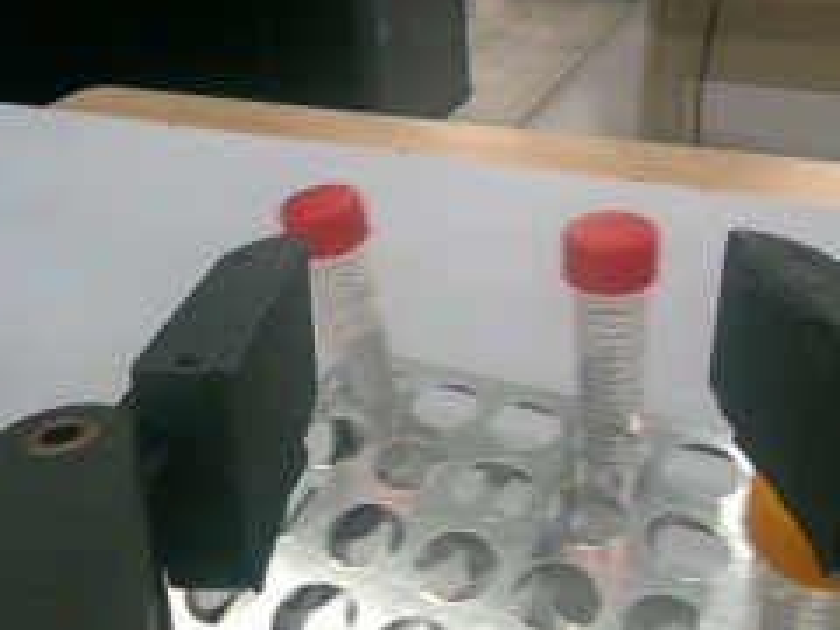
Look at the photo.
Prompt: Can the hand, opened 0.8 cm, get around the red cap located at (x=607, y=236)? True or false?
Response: False

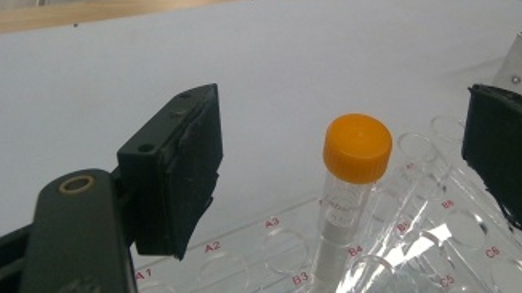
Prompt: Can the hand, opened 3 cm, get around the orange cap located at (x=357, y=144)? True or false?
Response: True

